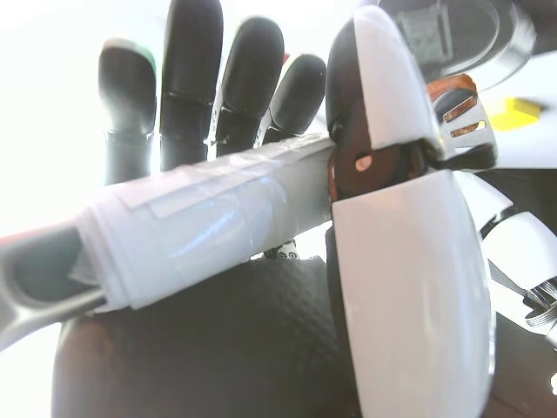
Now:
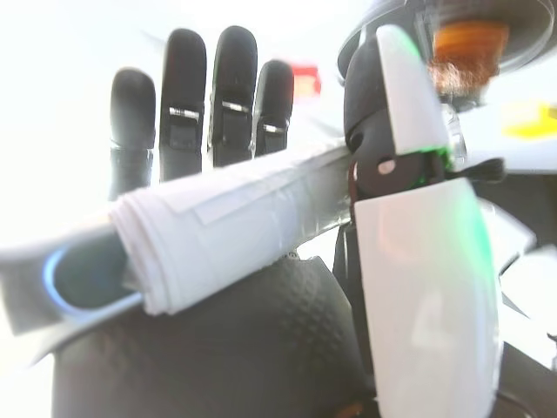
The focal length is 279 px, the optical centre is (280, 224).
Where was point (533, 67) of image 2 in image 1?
[489, 58]
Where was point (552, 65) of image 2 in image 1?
[503, 56]
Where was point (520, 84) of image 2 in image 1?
[481, 73]
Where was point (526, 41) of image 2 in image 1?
[479, 35]
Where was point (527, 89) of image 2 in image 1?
[487, 77]
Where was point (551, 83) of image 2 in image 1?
[505, 71]
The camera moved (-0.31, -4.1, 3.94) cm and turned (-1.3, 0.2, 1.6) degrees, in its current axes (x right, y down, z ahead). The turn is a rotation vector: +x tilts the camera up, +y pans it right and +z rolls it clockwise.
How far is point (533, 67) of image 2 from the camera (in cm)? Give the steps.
In image 1: (489, 58)
Lens distortion: too large to triangulate
Estimated depth ≈ 17.5 cm
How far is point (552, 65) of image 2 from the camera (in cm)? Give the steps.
In image 1: (503, 56)
Lens distortion: too large to triangulate
Estimated depth ≈ 17.0 cm
